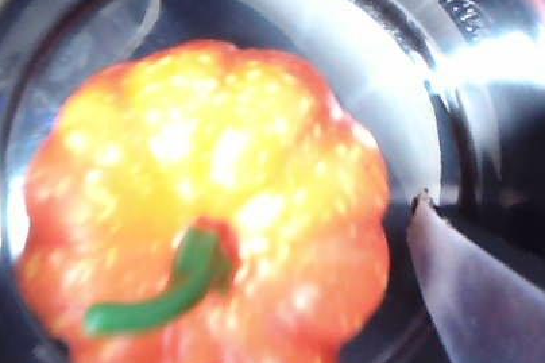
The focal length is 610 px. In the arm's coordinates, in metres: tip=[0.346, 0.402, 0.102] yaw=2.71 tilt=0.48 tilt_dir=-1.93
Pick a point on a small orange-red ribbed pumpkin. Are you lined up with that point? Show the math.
Small orange-red ribbed pumpkin: pixel (211, 292)
Where the gripper would land: (199, 212)
Gap right in the picture ~ 0.003 m
Gap up in the picture ~ -0.011 m
Picture right, in the arm's axes = (cos(yaw), sin(yaw)) = (cos(2.71), sin(2.71)) = (-0.908, 0.418)
Picture up, in the arm's axes = (-sin(yaw), cos(yaw)) = (-0.418, -0.908)
Move = gap right * picture right + gap up * picture up = 0.003 * (-0.908, 0.418) + (-0.011) * (-0.418, -0.908) = (0.002, 0.011) m
Goal = tip + move = (0.346, 0.402) + (0.002, 0.011) = (0.348, 0.413) m
Distance to move = sqrt(0.002**2 + 0.011**2) = 0.011 m
Lined up (within 0.02 m)? 0.011 < 0.02, so yes
